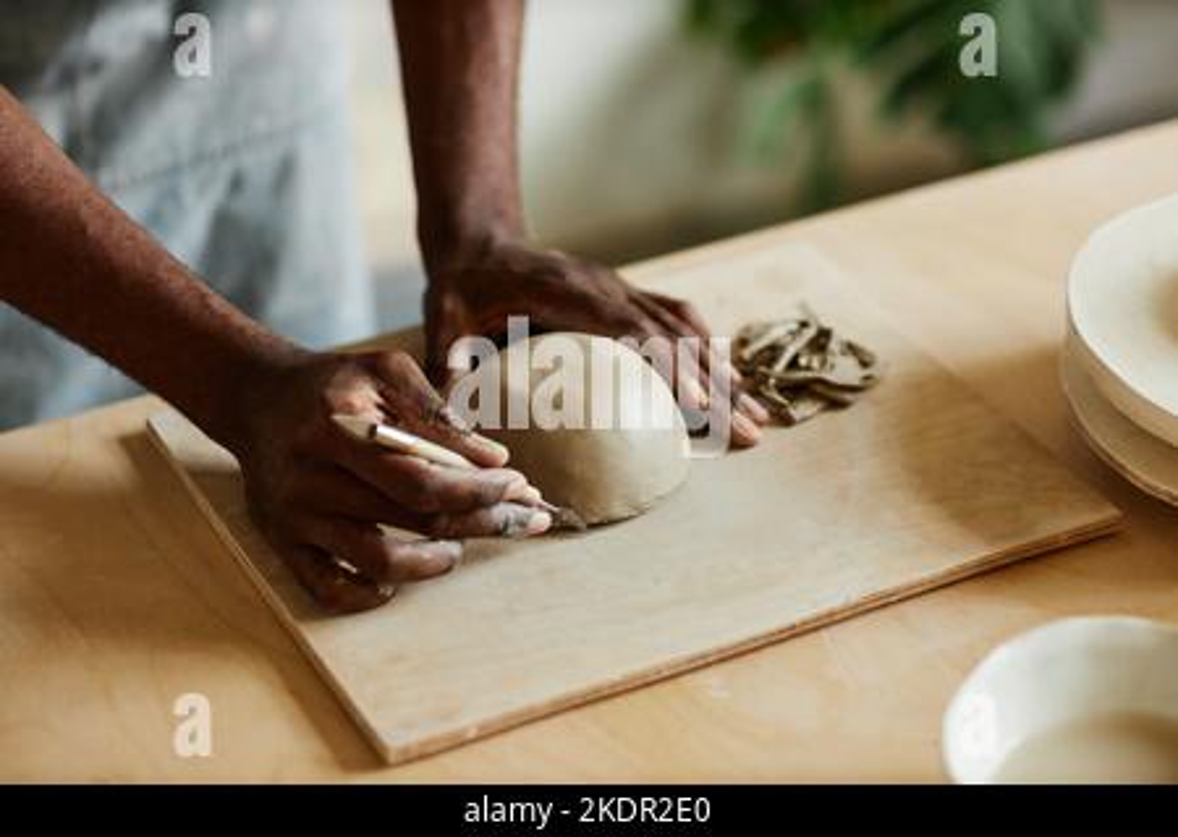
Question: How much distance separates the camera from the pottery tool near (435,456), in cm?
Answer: 141 cm

